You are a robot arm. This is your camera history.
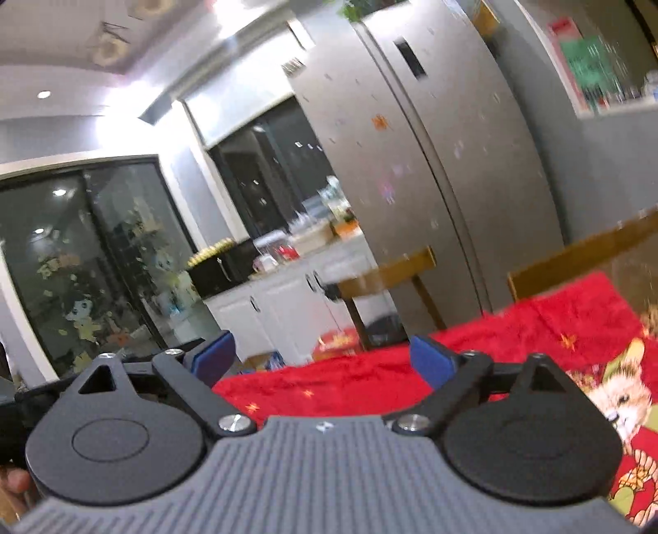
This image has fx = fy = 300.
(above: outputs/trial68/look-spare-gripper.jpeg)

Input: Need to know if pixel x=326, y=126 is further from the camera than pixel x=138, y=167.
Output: no
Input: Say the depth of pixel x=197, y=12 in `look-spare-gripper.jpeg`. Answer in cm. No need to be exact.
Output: 139 centimeters
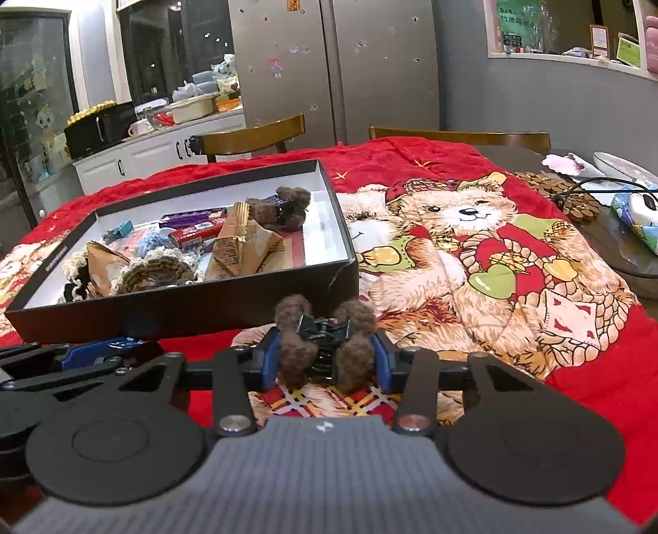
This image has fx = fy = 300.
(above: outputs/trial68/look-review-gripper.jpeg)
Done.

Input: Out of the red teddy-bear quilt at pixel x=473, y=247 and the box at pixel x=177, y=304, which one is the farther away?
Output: the red teddy-bear quilt
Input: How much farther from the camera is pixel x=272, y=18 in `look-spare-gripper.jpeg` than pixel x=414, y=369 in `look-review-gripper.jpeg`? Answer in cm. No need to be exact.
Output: 168 centimeters
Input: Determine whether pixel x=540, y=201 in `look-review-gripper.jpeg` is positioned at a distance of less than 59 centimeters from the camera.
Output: yes
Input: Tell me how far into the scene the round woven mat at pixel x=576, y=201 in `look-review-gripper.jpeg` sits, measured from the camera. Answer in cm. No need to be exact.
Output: 30 centimeters
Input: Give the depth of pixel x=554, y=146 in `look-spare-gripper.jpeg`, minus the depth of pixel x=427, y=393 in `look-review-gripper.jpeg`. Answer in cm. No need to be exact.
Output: 93 centimeters
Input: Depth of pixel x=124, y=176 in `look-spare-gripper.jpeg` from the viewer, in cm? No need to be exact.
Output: 197 centimeters
